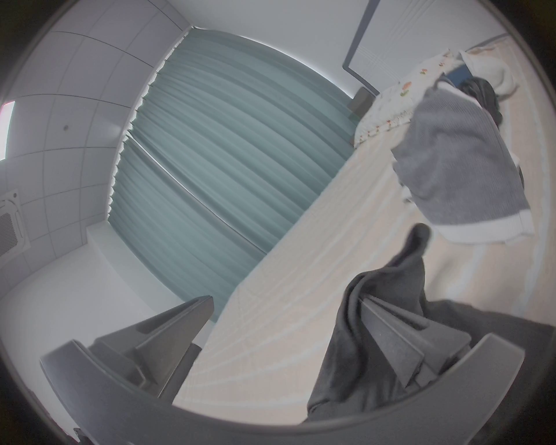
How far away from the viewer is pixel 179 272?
1.835 m

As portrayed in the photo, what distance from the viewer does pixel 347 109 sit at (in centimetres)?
111.3

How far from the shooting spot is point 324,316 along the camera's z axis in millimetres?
242

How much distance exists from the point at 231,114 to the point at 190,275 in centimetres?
201.0

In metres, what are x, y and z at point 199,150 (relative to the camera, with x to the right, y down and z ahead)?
(-0.793, -0.732, 1.334)

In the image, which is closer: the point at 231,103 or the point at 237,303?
the point at 237,303

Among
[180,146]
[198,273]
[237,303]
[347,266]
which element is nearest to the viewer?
[347,266]

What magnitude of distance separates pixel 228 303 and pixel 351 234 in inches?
44.15

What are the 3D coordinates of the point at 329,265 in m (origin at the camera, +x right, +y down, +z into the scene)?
(0.127, 0.105, 0.350)

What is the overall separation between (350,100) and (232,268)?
2148 millimetres

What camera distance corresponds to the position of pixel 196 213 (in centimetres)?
153.6

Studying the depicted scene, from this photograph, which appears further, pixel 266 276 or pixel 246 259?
pixel 246 259

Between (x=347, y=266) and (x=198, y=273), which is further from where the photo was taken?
(x=198, y=273)

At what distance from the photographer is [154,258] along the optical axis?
72.42 inches

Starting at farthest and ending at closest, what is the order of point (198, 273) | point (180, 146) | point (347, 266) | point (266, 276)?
point (198, 273)
point (180, 146)
point (266, 276)
point (347, 266)

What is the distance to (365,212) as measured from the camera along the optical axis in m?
0.354

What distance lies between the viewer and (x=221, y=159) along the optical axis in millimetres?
1342

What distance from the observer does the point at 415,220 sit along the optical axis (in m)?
0.194

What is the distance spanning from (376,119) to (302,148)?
2.417 feet

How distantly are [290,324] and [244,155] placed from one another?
1369mm

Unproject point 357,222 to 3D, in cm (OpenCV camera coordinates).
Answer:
(20.9, -0.1, 36.2)

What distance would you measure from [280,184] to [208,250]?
3.684 feet

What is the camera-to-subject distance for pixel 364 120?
2.333 ft
